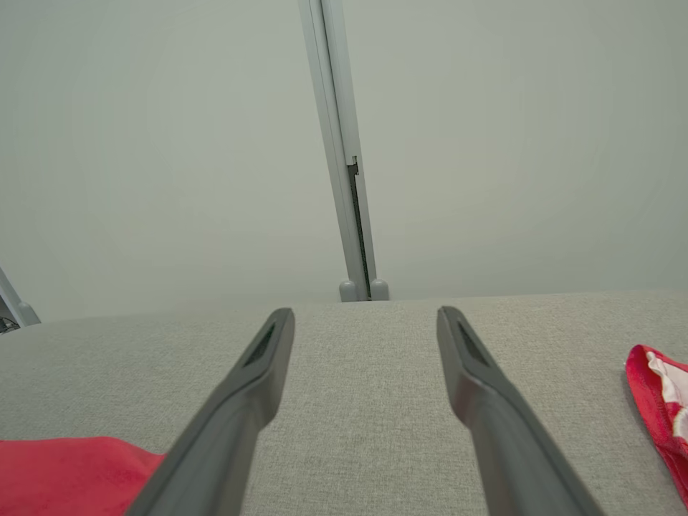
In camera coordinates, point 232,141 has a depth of 28.2in.
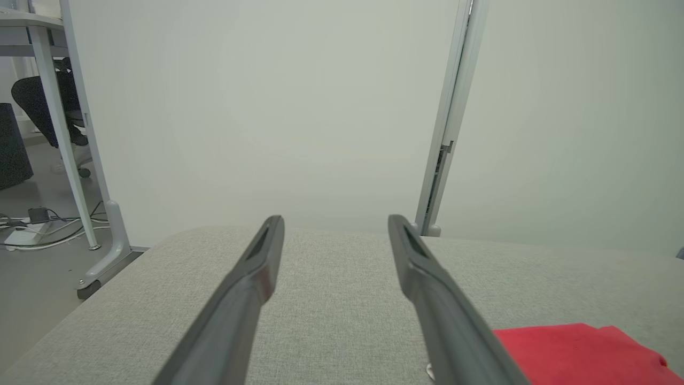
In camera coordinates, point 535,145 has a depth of 28.4in.
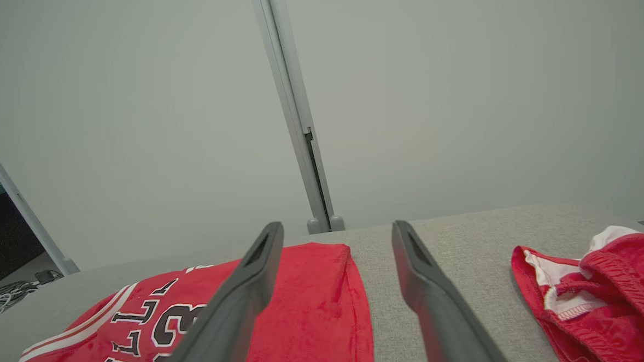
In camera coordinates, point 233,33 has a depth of 26.0in.
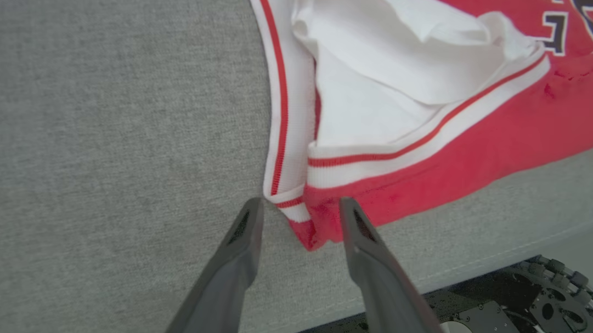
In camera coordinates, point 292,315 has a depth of 5.3in.
